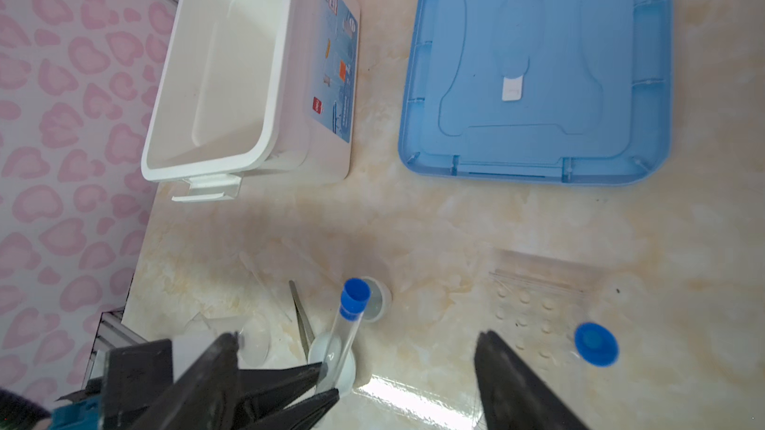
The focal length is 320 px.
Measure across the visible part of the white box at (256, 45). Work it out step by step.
Actual size ≈ 26.6 cm
Opposite edges: (170, 38), (357, 54)
Apparent size = √((357 - 170)² + (54 - 38)²) = 188 px
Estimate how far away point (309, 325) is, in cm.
41.4
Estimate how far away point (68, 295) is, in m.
0.661
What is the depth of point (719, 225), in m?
0.241
